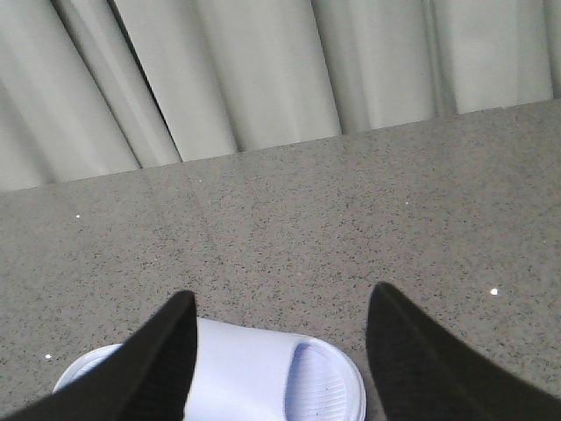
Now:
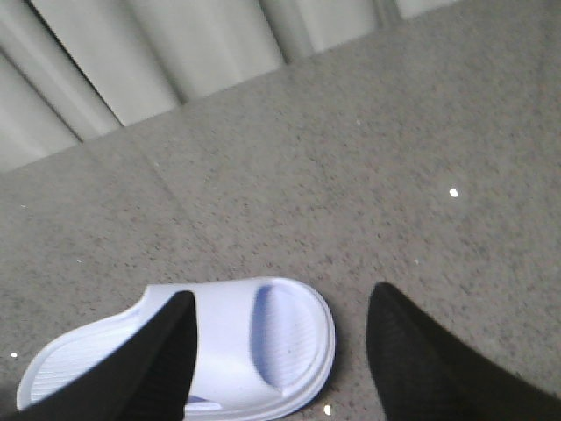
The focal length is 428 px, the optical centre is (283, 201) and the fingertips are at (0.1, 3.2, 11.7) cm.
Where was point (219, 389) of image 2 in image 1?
out of view
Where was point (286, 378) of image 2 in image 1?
out of view
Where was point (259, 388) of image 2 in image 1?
out of view
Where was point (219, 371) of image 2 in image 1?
[251, 417]
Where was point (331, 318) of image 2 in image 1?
[364, 390]
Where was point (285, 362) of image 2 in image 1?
out of view
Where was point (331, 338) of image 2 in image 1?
[362, 411]
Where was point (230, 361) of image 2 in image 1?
[263, 410]
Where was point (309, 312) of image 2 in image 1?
[343, 379]
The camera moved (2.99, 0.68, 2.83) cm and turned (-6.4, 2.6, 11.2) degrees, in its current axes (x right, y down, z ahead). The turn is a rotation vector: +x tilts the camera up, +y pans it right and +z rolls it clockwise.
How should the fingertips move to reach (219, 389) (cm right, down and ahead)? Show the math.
Same point in image 1: out of view, so can't triangulate
Depth: about 25.5 cm
Right of the camera = (x - centre x) * depth / focal length = (219 - 283) * 25.5 / 428 = -3.8 cm
Down from the camera = (y - centre y) * depth / focal length = (389 - 201) * 25.5 / 428 = 11.2 cm
From the fingertips = (right, down, depth) - fingertips = (-3.8, 11.2, 25.5) - (0.1, 3.2, 11.7) = (-3.9, 8.0, 13.8) cm
If I closed now, would that point be between the fingertips? no
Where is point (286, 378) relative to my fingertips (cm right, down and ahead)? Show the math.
Same point in image 1: out of view, so can't triangulate
Depth: about 26.1 cm
Right of the camera = (x - centre x) * depth / focal length = (286 - 283) * 26.1 / 428 = 0.2 cm
Down from the camera = (y - centre y) * depth / focal length = (378 - 201) * 26.1 / 428 = 10.8 cm
From the fingertips = (right, down, depth) - fingertips = (0.2, 10.8, 26.1) - (0.1, 3.2, 11.7) = (0.1, 7.6, 14.4) cm
If I closed now, would that point be between the fingertips? no
